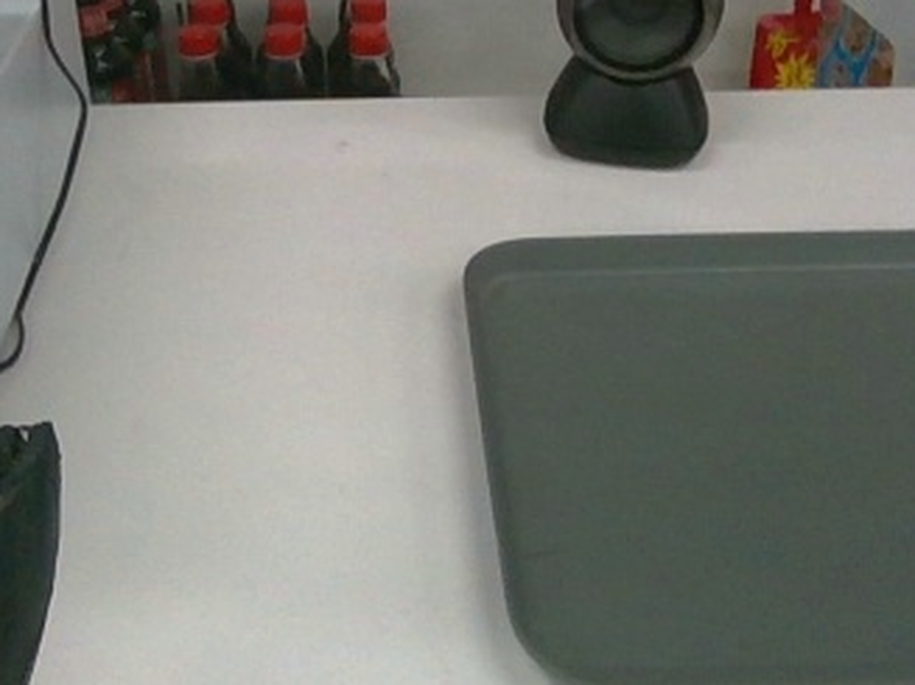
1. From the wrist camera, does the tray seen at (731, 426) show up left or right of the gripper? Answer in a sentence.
Aligning the TCP with the tray seen at (731, 426) requires a shift to the right.
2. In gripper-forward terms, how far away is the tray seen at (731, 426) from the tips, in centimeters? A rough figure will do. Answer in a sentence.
Looking down the gripper's axis, the fingertips are behind the tray seen at (731, 426) by 27 centimeters.
